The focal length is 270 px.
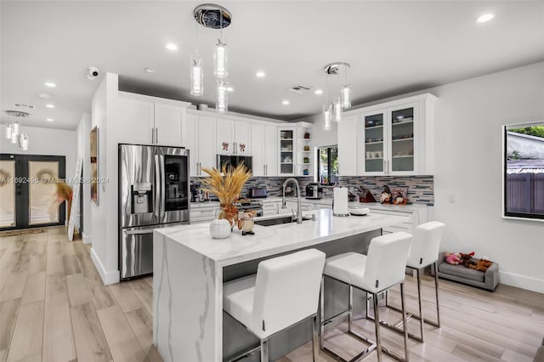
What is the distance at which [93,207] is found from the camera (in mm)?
4480

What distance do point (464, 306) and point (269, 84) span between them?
3.62 m

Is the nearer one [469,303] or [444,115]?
[469,303]

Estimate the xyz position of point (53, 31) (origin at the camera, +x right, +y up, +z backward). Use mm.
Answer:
(-2008, 1382, -2510)

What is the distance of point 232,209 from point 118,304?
2054mm

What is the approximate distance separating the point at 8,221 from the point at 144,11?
7.37 metres

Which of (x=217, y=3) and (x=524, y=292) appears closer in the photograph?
(x=217, y=3)

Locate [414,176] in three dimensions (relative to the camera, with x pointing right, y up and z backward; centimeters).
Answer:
(227, 7, -434)

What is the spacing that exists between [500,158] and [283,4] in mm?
3357

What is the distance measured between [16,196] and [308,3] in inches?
321

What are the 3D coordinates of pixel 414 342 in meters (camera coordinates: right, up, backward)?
(1.19, -1.35, -2.28)

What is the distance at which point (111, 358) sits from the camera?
2.11 metres

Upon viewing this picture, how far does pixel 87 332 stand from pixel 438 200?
4584mm

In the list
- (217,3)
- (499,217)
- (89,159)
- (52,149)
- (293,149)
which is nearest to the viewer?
(217,3)

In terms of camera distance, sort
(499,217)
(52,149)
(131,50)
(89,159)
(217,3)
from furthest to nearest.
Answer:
(52,149)
(89,159)
(499,217)
(131,50)
(217,3)

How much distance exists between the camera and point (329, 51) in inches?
115

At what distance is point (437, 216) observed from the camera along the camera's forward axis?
409cm

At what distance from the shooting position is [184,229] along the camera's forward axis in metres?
2.16

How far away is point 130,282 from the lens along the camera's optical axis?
141 inches

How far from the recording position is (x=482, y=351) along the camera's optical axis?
7.07 ft

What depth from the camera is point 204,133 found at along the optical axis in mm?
4855

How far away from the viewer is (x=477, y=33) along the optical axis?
2.58 m
